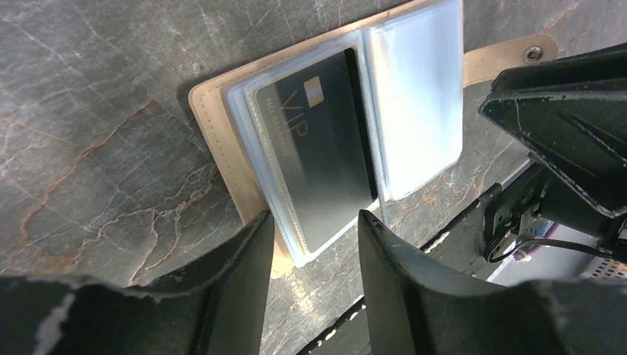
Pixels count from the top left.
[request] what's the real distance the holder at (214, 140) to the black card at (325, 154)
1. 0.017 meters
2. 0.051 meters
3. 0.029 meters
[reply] 2
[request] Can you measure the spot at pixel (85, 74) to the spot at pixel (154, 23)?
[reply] 0.027 meters
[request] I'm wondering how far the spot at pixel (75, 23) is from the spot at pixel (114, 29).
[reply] 0.010 meters
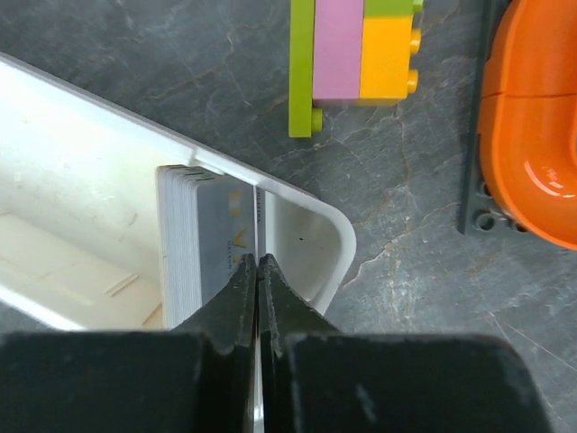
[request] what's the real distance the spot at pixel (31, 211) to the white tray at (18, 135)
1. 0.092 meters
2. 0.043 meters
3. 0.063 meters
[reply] 2
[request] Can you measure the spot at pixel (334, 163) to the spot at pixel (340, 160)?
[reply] 0.004 meters
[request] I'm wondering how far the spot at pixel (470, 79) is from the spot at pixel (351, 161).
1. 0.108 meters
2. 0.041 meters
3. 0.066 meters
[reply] 3
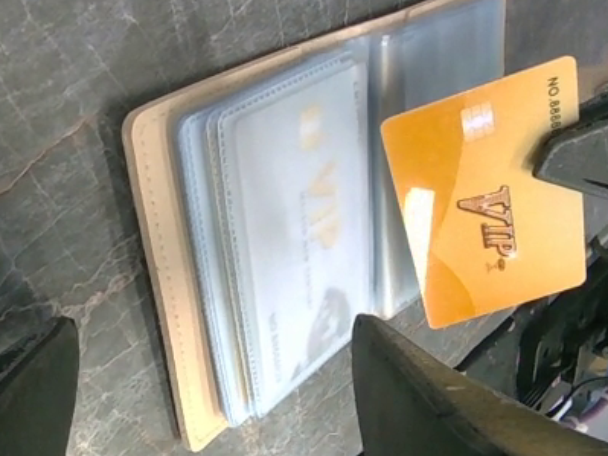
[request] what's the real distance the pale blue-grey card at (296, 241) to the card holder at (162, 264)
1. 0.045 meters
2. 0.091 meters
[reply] 1
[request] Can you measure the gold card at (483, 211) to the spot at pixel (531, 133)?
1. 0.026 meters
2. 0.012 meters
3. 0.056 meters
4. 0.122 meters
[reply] 1
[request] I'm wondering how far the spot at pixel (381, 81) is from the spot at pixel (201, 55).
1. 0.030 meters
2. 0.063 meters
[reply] 2
